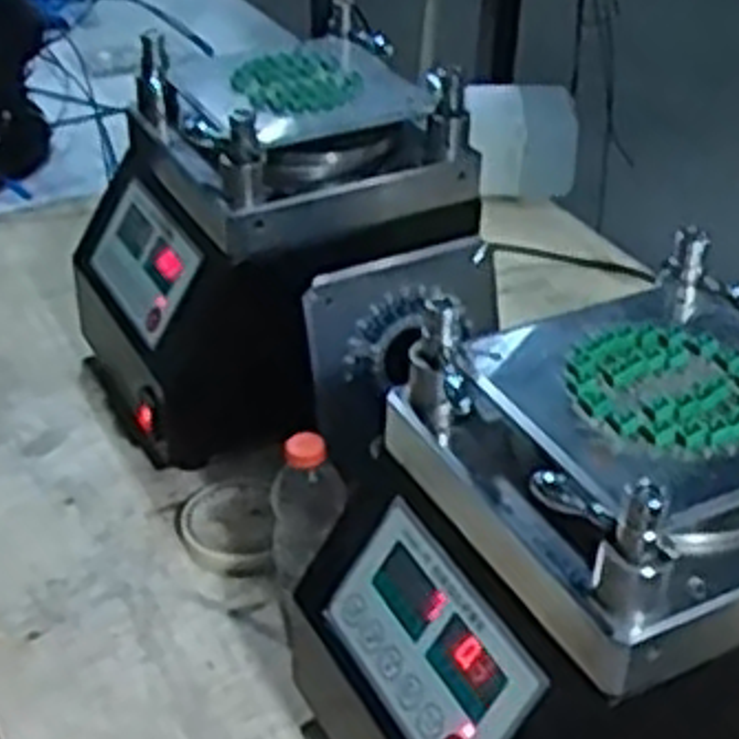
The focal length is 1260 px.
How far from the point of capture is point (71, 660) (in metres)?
0.882

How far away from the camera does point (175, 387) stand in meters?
1.003

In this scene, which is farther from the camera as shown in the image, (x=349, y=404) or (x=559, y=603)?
(x=349, y=404)

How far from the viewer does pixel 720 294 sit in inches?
29.86

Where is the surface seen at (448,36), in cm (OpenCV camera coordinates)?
(11.5, -48.1, 181.9)

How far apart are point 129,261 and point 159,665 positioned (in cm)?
36.7

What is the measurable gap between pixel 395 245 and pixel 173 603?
0.321 metres

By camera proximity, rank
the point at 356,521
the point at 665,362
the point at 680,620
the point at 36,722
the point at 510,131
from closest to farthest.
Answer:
the point at 680,620 → the point at 665,362 → the point at 356,521 → the point at 36,722 → the point at 510,131

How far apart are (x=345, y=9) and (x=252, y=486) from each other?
45.0 cm

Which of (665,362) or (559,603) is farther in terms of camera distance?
(665,362)

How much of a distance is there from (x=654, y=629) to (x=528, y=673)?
8.6 cm

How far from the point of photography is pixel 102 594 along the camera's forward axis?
0.932m

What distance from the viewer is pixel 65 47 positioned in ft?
5.399

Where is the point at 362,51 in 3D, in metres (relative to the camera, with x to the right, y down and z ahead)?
(-0.006, -0.277, 1.096)

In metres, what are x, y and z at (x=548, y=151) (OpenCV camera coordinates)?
(0.209, -0.256, 1.478)

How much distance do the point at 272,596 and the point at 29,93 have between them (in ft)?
2.970

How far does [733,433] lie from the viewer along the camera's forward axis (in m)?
0.633

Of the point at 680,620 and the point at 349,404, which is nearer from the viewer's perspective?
the point at 680,620

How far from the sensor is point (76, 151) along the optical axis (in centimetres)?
156.5

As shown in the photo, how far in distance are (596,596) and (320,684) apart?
295 mm

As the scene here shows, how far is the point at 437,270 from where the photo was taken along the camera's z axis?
40.12 inches

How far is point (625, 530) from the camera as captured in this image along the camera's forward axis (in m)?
0.565

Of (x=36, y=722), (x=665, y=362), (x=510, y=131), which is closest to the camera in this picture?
(x=665, y=362)
